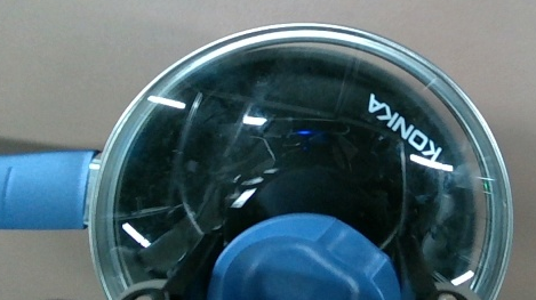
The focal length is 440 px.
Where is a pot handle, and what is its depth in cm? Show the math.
Position in the image: (26, 191)
Edge pixels: (31, 153), (31, 228)
Span in the image = 228 - 153 = 75 px
Real span: about 3.4 cm
Distance = focal length * real span / span in the image = 440 * 3.4 / 75 = 19.9 cm
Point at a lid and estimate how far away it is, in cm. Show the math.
Position in the image: (290, 118)
Edge pixels: (101, 161), (504, 166)
Span in the image = sqrt((504 - 101)^2 + (166 - 161)^2) = 403 px
Real span: about 16.5 cm
Distance = focal length * real span / span in the image = 440 * 16.5 / 403 = 18.0 cm
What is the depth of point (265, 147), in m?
0.18
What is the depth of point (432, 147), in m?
0.19
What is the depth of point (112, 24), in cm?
26.9
